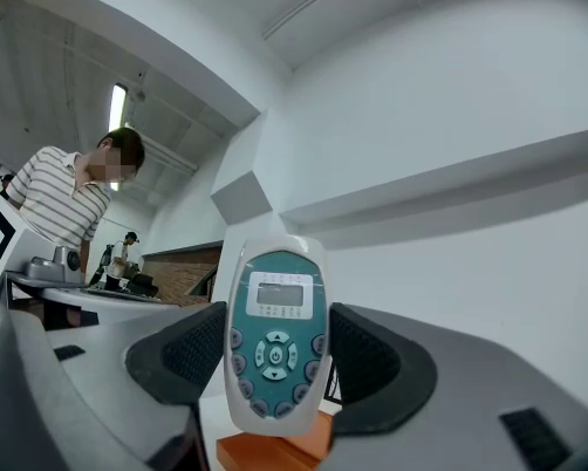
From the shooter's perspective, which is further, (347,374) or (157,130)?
(157,130)

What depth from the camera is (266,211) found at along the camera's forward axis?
809mm

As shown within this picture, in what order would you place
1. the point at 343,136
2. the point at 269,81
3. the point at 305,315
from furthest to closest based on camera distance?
1. the point at 269,81
2. the point at 343,136
3. the point at 305,315

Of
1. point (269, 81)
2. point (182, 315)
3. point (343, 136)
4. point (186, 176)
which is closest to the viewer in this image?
point (182, 315)

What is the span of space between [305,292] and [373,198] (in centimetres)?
61.5

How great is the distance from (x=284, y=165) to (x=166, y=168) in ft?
10.819

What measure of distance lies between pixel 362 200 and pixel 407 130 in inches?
12.12

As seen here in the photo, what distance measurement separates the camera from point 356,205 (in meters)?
0.680

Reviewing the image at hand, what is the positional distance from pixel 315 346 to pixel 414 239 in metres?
0.625

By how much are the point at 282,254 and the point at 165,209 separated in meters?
4.219

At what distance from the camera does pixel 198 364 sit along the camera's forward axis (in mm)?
63

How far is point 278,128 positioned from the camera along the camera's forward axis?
3.051 feet

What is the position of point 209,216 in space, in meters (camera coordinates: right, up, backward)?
(-0.752, 0.165, -1.452)

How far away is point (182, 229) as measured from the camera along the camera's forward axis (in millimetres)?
1880

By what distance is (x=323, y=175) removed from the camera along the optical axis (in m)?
0.701

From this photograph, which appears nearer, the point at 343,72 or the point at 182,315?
the point at 182,315

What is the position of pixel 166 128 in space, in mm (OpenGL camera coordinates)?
(-1996, 1680, -2079)

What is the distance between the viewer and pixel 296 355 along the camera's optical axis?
0.083m

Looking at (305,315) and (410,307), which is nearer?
(305,315)

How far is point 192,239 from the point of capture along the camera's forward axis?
1.525 m

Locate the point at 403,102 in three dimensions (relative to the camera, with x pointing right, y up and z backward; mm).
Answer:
(462, 526, -552)

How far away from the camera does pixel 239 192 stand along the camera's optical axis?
830mm

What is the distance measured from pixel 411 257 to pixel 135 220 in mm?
6023
